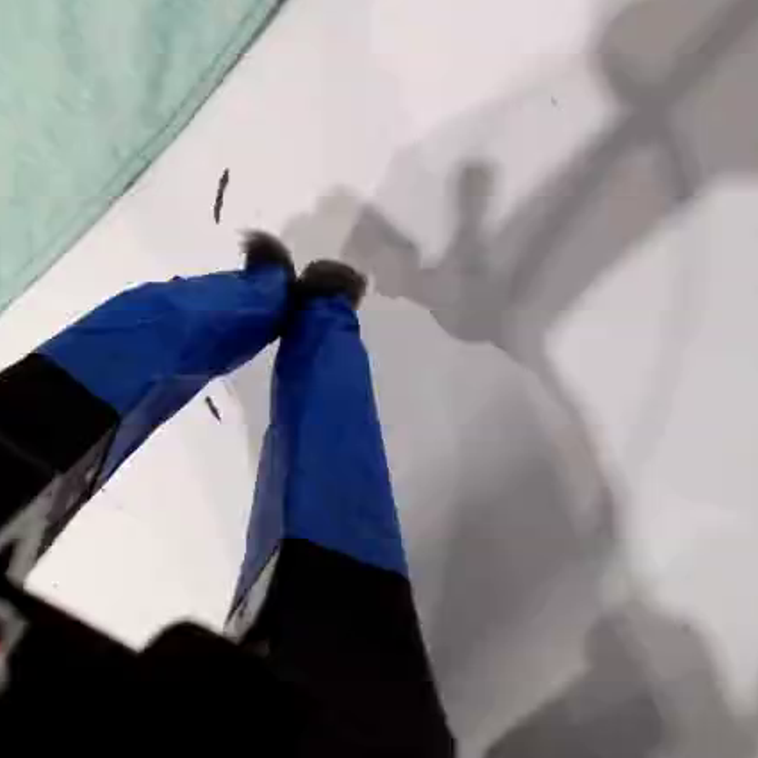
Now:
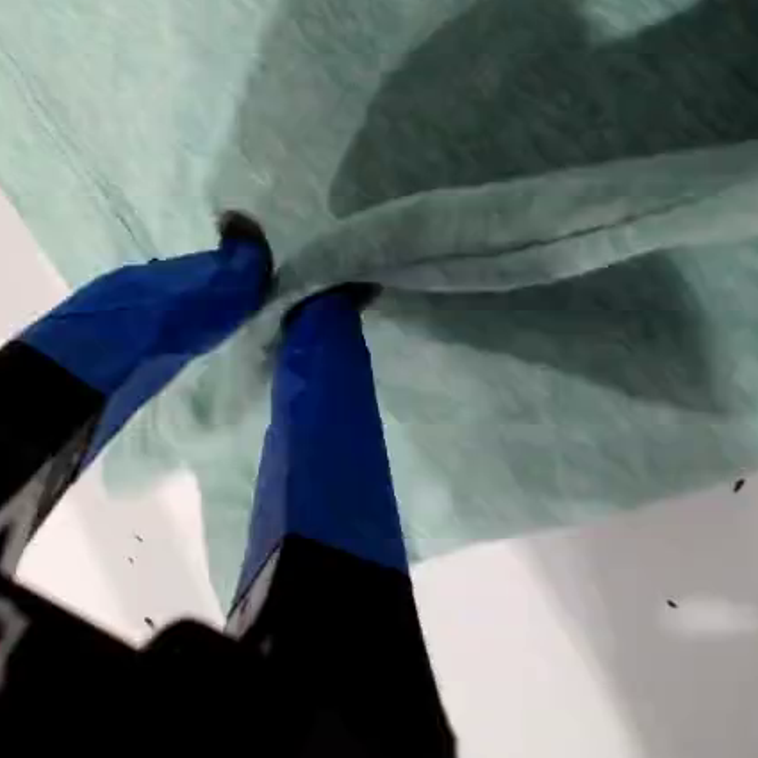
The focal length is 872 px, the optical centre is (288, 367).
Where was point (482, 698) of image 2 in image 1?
[31, 329]
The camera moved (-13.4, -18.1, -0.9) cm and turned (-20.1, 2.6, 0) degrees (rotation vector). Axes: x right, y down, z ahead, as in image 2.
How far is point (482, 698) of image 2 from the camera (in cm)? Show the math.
Same point in image 1: (31, 329)
Lens distortion: small
Without the rotation = (31, 329) rotated by (20.1, -2.6, 0) degrees = (-36, 1)
Shift in y = 1 − 698 = -697 px
Pixels from centre = 1 − 367 = -366 px
Depth = (focal length × move down − pixels from centre × move ahead) ÷ shift = (872 × (-18.1) − (-366) × (-0.9)) ÷ (-697) = (-15783.2 − 329.4) ÷ (-697) = -16112.6 ÷ (-697) = 23.1 cm
